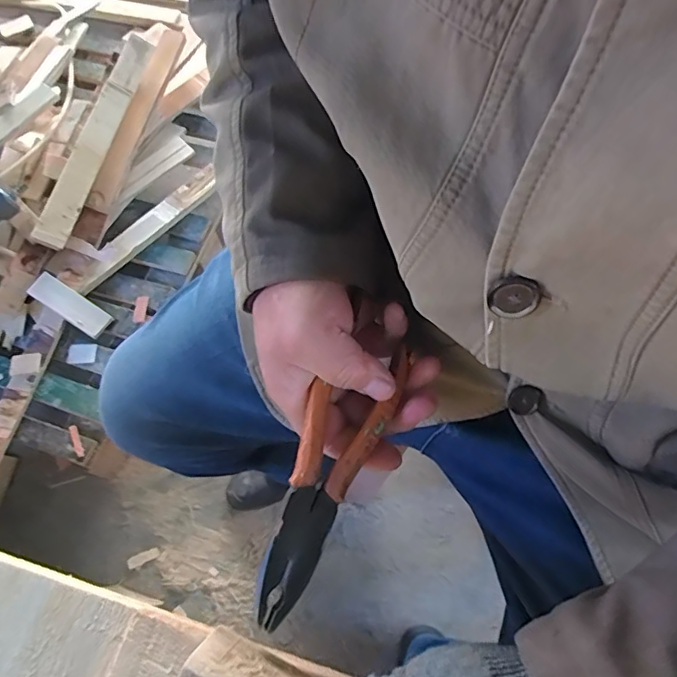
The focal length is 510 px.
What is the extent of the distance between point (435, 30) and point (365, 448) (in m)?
0.210

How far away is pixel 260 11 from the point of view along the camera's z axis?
30.7cm

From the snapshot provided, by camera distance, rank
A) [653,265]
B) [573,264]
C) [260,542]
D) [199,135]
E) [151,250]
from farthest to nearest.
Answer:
[199,135], [151,250], [260,542], [573,264], [653,265]

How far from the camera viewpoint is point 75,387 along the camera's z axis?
34.73 inches

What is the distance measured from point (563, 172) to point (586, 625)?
19.5 cm

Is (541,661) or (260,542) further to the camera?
(260,542)

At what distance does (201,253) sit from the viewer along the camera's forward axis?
992 mm

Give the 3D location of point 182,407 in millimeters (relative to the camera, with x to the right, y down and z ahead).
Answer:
(-147, 66, 479)

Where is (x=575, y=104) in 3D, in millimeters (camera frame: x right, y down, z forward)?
(76, -75, 162)

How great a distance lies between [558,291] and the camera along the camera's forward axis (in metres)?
0.201

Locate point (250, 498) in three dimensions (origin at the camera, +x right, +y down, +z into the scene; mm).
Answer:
(-153, 280, 885)

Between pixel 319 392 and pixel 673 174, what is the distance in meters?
0.205

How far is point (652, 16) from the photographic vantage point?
0.140 metres

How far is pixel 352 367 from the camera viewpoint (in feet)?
0.933

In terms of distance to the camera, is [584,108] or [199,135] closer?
[584,108]

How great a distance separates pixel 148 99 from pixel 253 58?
35.02 inches

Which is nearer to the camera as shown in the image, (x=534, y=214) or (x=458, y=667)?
(x=534, y=214)

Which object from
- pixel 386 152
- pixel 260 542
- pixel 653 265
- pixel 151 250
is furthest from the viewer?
pixel 151 250

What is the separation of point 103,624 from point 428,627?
0.659 meters

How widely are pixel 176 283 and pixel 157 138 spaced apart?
336 mm

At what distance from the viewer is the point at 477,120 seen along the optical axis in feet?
0.660

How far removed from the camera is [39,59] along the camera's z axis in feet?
3.635

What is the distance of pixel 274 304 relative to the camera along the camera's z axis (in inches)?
11.46
